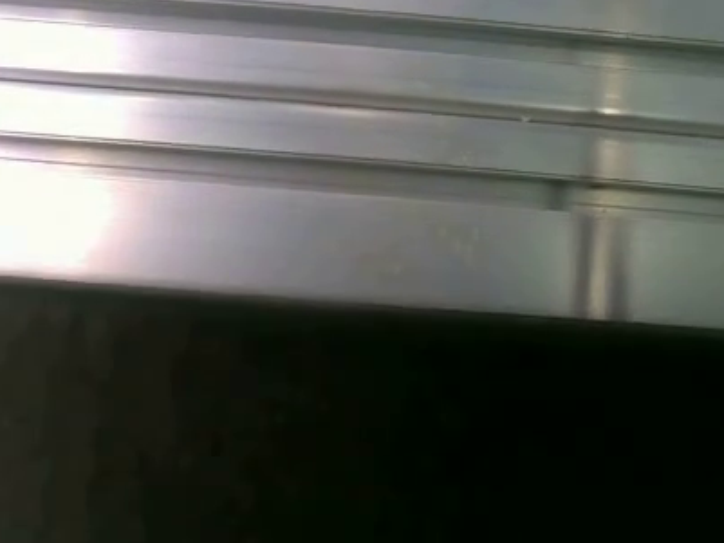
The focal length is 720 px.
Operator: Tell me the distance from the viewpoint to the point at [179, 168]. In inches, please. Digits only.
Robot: 7.6
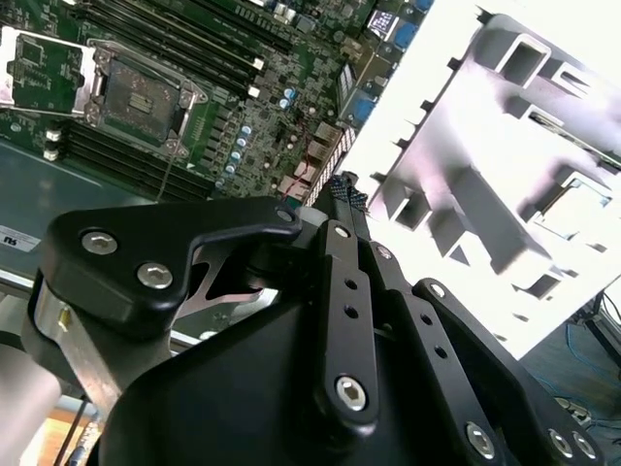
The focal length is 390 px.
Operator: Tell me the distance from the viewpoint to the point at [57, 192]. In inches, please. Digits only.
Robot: 13.1
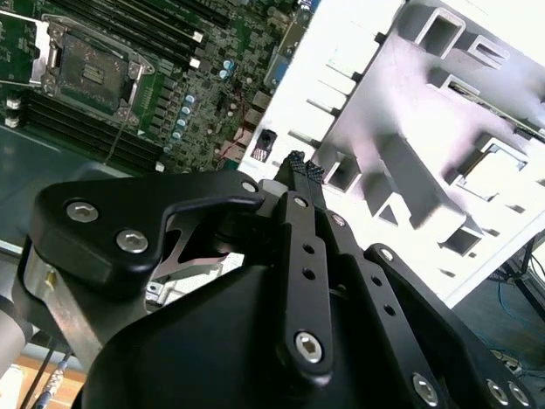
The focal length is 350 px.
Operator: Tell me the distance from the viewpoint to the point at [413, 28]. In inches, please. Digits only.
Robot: 11.4
